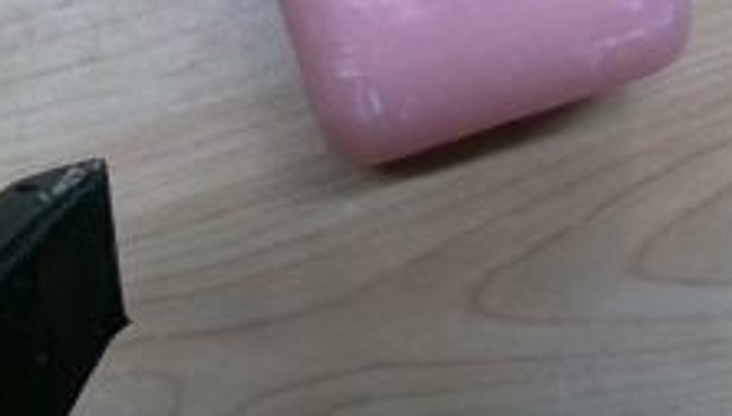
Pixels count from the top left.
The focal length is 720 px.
Report the point-to-point distance between the surface at <202, 37> and the surface at <130, 269>. Tell me briefly.

Around 4.2 centimeters, point to point.

depth from camera for the surface at <176, 361>
Tell me briefly.

Somewhere near 12.7 centimeters.

Which is closer: the surface at <384, 18>, the surface at <202, 37>? Tell me briefly.

Closer: the surface at <384, 18>

Could you work out the distance between the surface at <384, 18> and the surface at <199, 345>? Answer in a sentence.

That's roughly 6.8 centimeters.

Determine whether the surface at <130, 269> is located at a distance greater than 21 centimeters from the camera. (yes/no)

no

What's the camera depth reading for the surface at <529, 166>? Answer in a sentence.

The depth is 12.1 centimeters.

